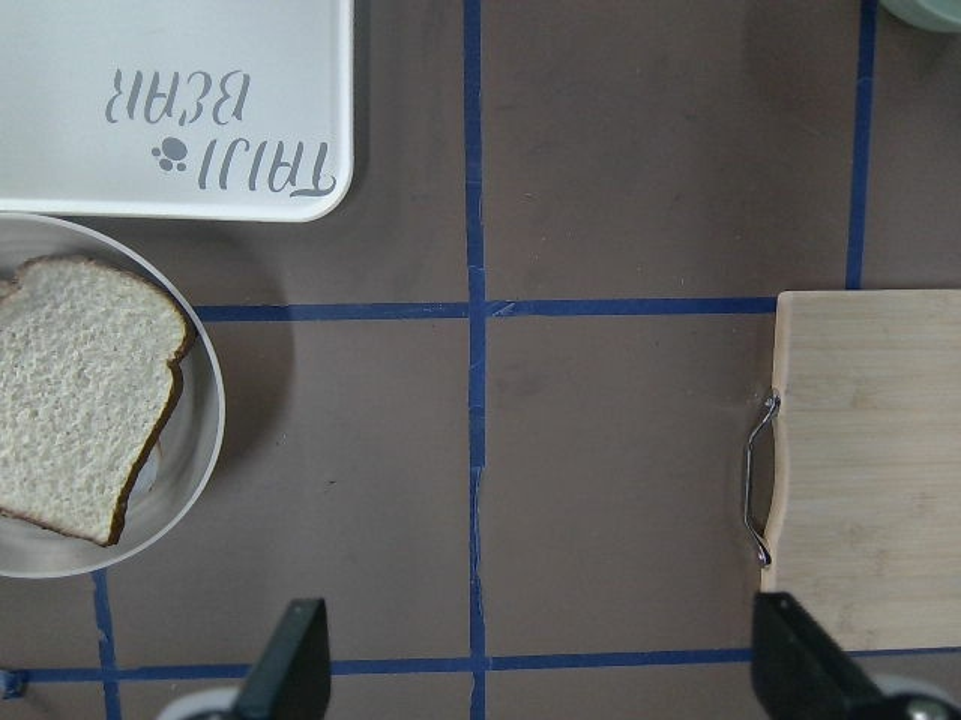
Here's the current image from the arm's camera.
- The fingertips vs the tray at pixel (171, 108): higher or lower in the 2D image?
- Lower.
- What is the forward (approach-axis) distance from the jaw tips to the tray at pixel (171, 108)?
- Around 0.264m.
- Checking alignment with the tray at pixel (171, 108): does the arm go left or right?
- Left.
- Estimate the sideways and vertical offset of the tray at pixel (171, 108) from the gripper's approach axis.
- Left by 0.196m and up by 0.182m.
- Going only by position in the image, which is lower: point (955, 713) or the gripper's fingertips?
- Point (955, 713).
